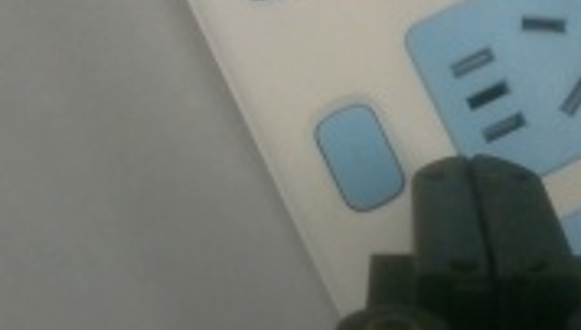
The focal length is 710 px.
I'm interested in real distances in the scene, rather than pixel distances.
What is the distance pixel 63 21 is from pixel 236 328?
3.02 inches

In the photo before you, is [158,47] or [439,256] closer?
[439,256]

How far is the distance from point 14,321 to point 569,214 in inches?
4.76

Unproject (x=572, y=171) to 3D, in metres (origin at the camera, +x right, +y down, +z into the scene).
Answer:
(0.050, 0.001, 0.120)

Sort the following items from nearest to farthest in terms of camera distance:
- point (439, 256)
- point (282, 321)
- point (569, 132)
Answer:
1. point (439, 256)
2. point (569, 132)
3. point (282, 321)

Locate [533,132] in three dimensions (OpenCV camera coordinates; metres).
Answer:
(0.043, -0.006, 0.120)

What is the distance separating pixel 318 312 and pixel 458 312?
0.085 meters

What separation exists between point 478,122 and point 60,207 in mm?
94

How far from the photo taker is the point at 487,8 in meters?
0.122

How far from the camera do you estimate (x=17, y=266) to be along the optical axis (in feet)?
0.546

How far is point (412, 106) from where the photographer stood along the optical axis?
0.124 metres

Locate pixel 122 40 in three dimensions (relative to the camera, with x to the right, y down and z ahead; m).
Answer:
(-0.036, -0.027, 0.162)

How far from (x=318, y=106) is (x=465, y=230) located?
5.1cm

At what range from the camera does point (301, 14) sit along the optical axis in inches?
5.02

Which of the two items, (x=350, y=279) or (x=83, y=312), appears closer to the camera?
(x=350, y=279)

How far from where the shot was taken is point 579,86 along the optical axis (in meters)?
0.119

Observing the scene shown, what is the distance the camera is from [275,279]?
158 mm

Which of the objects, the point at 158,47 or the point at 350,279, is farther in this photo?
the point at 158,47

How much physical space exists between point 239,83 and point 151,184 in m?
0.042

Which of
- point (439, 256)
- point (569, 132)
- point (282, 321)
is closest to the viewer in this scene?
point (439, 256)

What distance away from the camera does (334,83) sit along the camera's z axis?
0.127 metres

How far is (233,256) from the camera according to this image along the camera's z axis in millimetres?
159

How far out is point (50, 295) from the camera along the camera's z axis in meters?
0.165
